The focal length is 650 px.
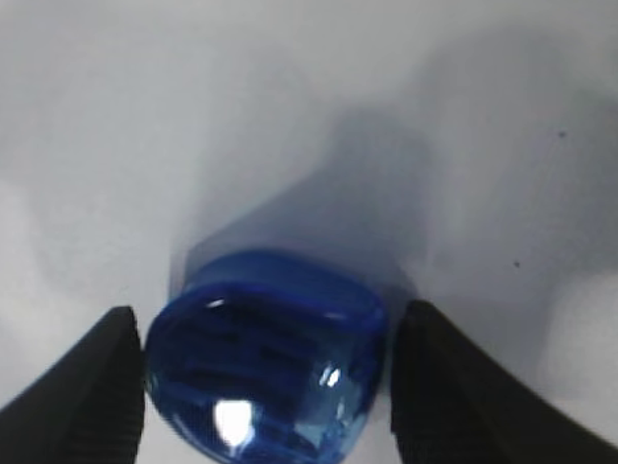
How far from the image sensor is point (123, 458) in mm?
106

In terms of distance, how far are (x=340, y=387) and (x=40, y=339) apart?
0.067 meters

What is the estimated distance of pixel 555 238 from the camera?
0.113 m

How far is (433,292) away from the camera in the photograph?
4.70 inches

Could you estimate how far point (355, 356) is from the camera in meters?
0.111

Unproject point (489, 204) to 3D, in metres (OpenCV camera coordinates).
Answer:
(0.031, -0.005, 0.113)

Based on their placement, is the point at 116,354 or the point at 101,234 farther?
the point at 101,234

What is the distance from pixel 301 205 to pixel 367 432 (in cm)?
4.7

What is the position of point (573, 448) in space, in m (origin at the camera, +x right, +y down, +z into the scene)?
(0.029, 0.024, 0.077)

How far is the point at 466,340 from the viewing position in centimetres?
10.3

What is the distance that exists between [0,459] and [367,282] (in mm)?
68

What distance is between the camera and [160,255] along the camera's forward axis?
0.126m

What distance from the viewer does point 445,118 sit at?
0.109 m

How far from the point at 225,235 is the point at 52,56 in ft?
0.153

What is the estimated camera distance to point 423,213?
4.53 inches

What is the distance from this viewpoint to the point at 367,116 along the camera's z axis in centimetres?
11.1

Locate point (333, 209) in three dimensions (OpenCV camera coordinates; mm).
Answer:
(4, -4, 118)

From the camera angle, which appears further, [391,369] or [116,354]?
[391,369]

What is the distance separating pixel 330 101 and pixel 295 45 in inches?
0.44

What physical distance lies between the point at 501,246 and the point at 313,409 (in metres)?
0.042
